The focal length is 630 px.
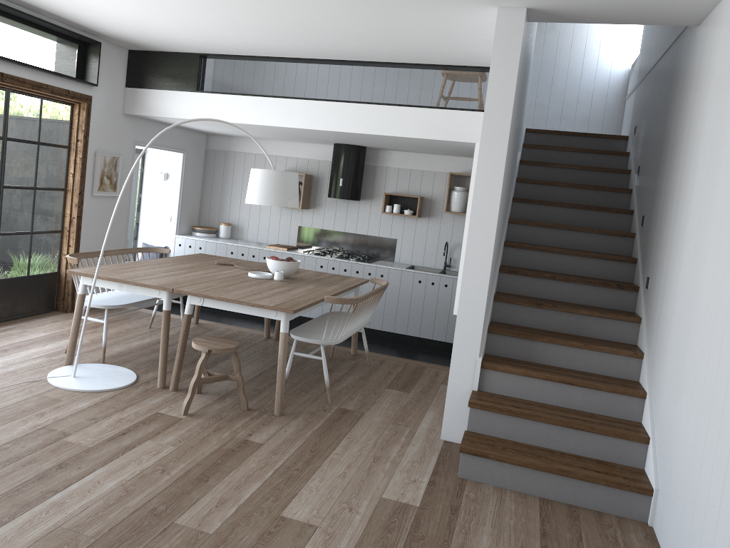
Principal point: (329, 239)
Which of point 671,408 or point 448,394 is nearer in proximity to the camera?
point 671,408

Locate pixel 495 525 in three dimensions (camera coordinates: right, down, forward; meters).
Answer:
(0.84, 1.43, 3.17)

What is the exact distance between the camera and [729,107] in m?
3.02

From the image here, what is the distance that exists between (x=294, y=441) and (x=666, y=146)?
325 cm

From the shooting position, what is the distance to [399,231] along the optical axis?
7988 mm

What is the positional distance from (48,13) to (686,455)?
5.80 m

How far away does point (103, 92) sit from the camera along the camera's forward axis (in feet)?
21.7

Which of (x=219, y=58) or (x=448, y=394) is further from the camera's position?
(x=219, y=58)

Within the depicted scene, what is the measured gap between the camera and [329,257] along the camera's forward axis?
7.69m

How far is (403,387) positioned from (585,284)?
1.68m

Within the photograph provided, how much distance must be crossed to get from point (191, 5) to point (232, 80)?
1.83 m

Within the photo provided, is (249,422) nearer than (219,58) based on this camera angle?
Yes

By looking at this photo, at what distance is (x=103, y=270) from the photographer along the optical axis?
16.3 feet

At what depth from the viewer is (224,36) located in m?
5.73

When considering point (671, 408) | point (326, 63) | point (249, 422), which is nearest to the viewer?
point (671, 408)

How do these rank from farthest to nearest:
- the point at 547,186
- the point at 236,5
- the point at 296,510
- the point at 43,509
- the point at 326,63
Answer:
the point at 326,63 > the point at 547,186 > the point at 236,5 > the point at 296,510 > the point at 43,509

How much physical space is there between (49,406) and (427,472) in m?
2.42

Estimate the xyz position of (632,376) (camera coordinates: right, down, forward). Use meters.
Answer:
(1.99, 0.89, 4.13)

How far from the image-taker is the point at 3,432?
3.59m

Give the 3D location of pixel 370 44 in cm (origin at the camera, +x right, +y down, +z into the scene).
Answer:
(35, -168, 540)

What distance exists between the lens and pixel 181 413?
415 cm

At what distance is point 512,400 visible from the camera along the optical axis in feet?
13.2

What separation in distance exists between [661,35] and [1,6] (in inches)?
217
